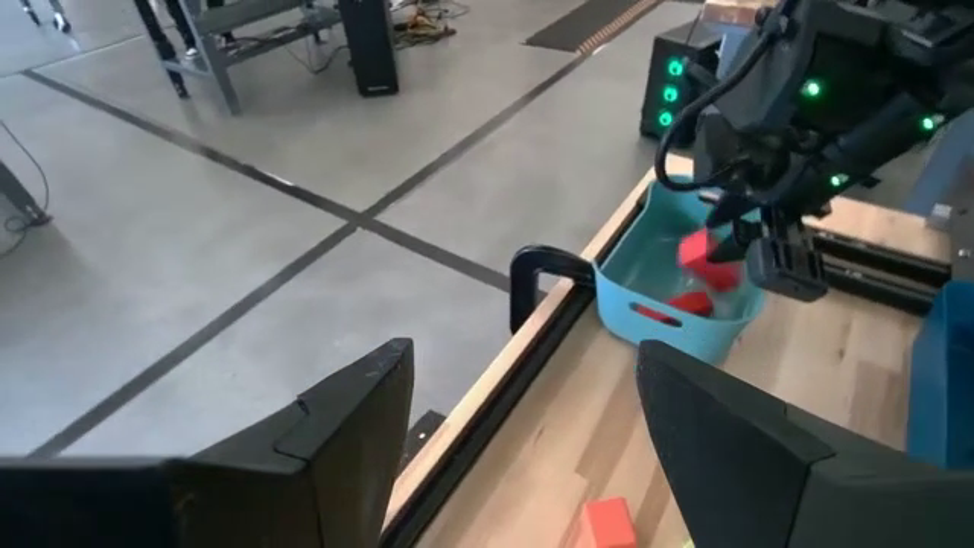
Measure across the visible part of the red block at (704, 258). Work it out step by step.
Actual span: about 6.9 cm
Edge pixels: (684, 239), (734, 287)
Span in the image = sqrt((734 - 684)^2 + (287 - 239)^2) = 69 px
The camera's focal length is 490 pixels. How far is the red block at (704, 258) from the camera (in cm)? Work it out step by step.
Depth = focal length * actual span / span in the image = 490 * 6.9 / 69 = 49.0 cm
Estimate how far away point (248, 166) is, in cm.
252.0
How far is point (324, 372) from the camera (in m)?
1.533
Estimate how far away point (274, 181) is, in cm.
239.5
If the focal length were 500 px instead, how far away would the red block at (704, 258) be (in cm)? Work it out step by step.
Depth = focal length * actual span / span in the image = 500 * 6.9 / 69 = 50.0 cm
